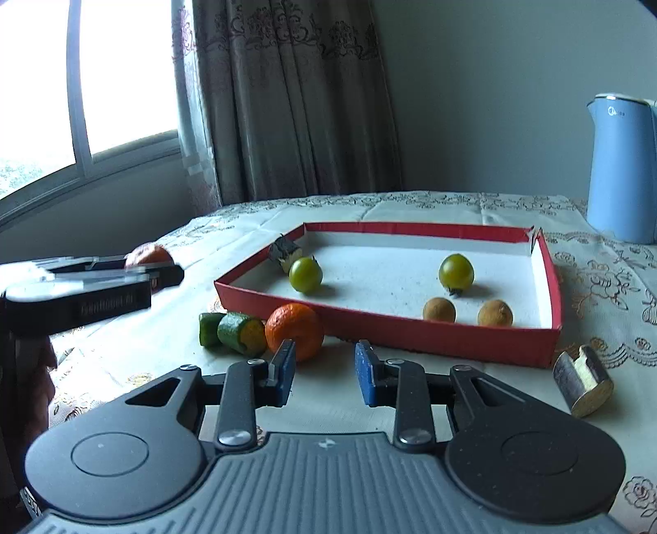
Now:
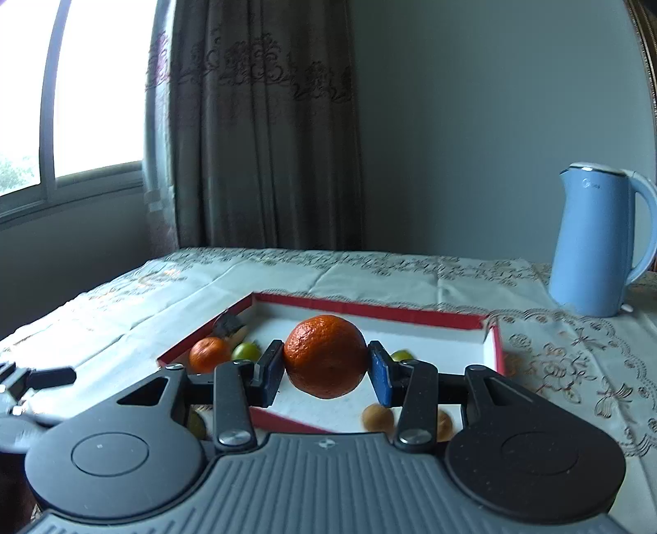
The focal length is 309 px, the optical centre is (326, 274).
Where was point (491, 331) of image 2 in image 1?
[537, 242]
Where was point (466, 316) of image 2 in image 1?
[511, 229]
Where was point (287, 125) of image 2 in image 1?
[318, 82]
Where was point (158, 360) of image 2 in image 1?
[216, 283]
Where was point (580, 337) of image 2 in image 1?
[621, 257]
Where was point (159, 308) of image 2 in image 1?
[209, 252]
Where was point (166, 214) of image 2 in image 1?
[207, 175]
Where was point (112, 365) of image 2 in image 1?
[166, 302]
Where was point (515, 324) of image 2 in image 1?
[559, 244]
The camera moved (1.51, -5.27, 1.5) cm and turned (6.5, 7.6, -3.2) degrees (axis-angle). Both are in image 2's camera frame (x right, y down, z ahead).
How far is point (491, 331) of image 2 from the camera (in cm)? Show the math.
In image 1: (537, 242)
Lens distortion: too large to triangulate
Depth by eye ~ 30.2 cm
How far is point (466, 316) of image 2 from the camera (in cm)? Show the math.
In image 1: (511, 229)
Lens distortion: too large to triangulate
Depth by eye ~ 32.1 cm
